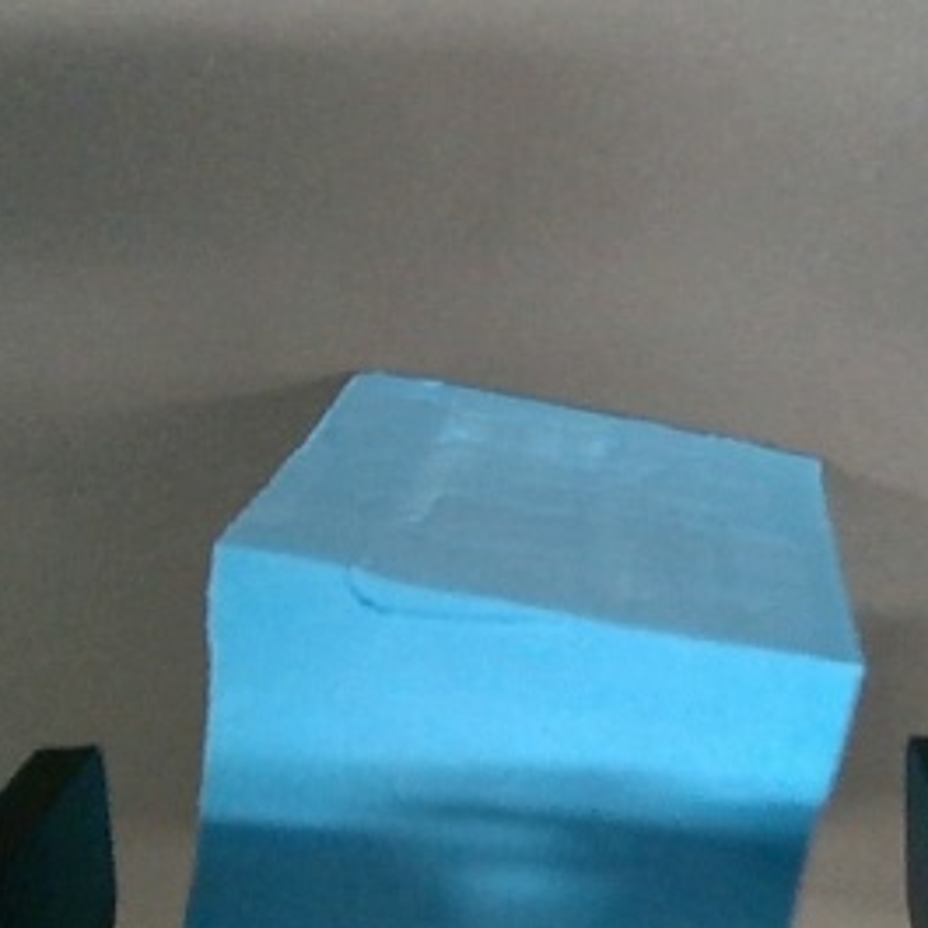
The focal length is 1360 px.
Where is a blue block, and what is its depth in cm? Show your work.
Position in the image: (541, 667)
Endpoints: (211, 725), (821, 806)
Size in the image = sqrt((821 - 211)^2 + (806 - 725)^2) = 615 px
Actual size ≈ 5.7 cm
Depth = focal length * actual size / size in the image = 1360 * 5.7 / 615 = 12.6 cm
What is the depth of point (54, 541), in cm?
18.0
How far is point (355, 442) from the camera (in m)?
0.15
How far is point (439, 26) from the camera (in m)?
0.16
